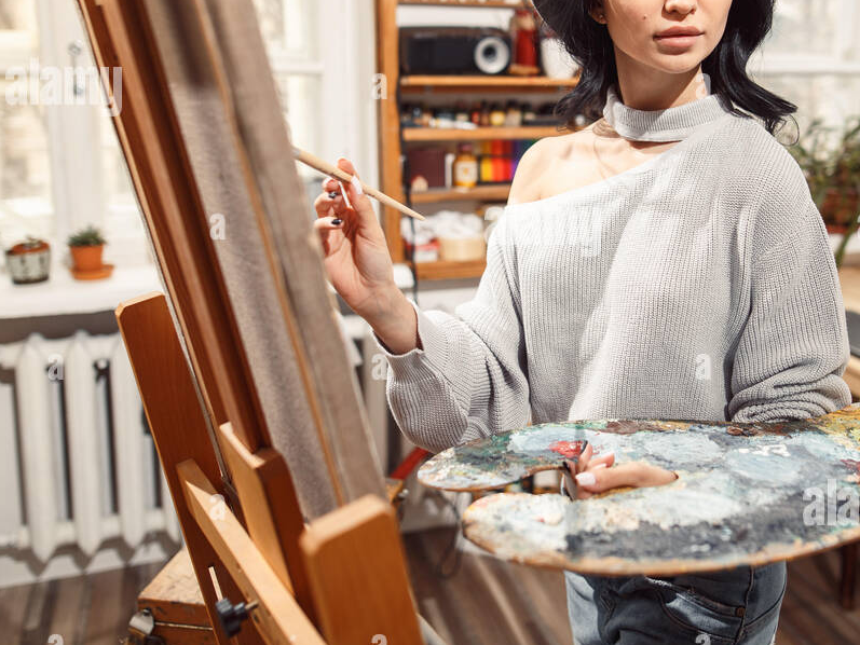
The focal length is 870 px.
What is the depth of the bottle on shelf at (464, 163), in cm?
266.8
